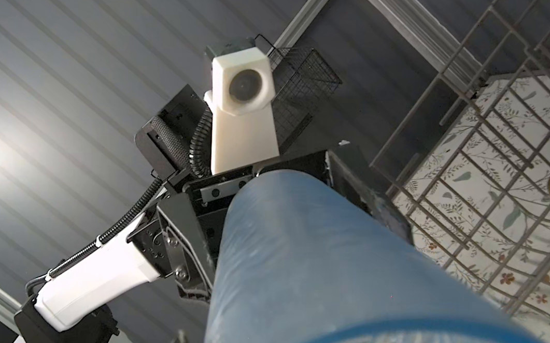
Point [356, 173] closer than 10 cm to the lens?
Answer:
No.
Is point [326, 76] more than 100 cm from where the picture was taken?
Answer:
No.
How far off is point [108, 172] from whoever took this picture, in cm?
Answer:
About 70.0 cm.
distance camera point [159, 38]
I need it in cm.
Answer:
About 68.8 cm.
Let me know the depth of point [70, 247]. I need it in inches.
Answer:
About 27.7 in.
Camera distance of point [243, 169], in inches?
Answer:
About 9.2 in.
